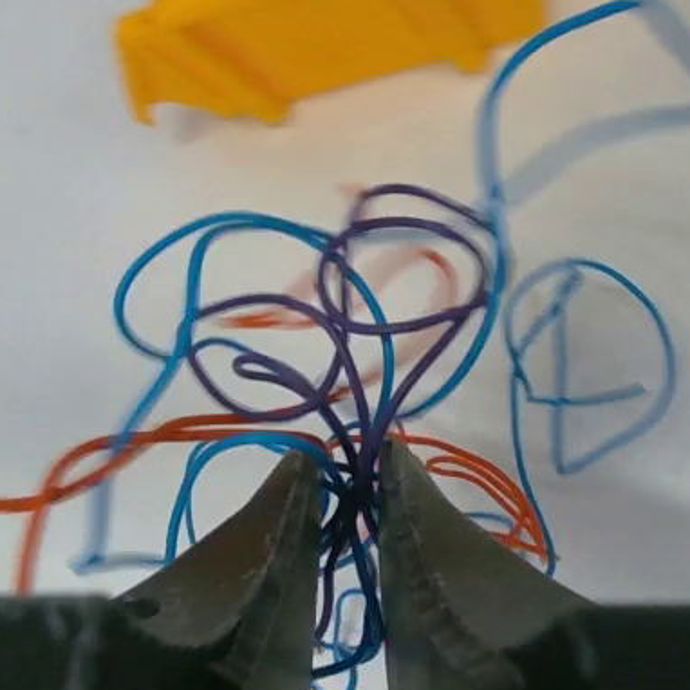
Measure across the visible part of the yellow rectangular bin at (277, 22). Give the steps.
Real size ≈ 14.4 cm
Edge pixels: (120, 22), (542, 22)
Size in pixels = 542 − 120 = 422 px
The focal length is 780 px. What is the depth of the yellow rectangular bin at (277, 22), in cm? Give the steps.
Depth = focal length × real size / size in pixels = 780 × 14.4 / 422 = 26.6 cm
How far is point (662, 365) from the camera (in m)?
0.23
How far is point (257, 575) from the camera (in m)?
0.08
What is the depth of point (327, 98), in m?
0.32
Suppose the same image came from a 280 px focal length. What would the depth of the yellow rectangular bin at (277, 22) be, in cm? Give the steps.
Depth = focal length × real size / size in pixels = 280 × 14.4 / 422 = 9.6 cm
